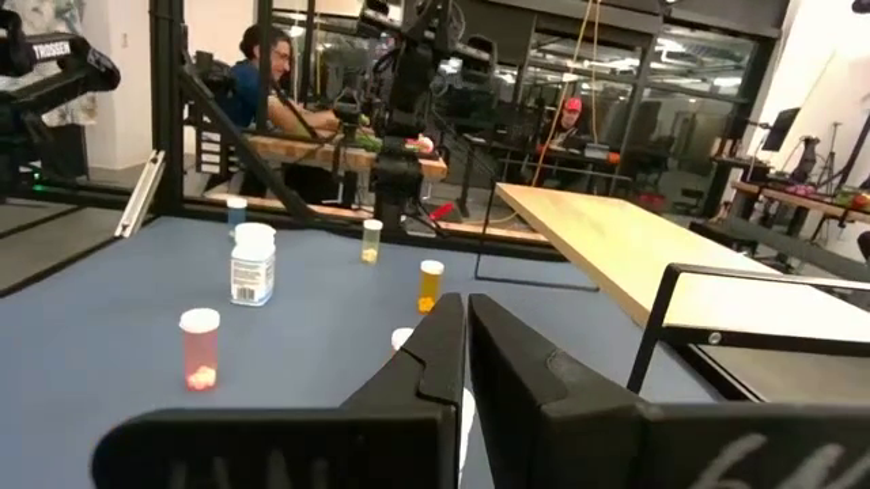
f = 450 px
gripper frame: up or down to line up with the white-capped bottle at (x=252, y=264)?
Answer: down
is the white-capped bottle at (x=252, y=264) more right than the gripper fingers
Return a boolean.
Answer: false
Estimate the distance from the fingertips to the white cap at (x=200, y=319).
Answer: about 299 millimeters
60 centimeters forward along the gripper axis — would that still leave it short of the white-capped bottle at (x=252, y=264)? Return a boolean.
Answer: false
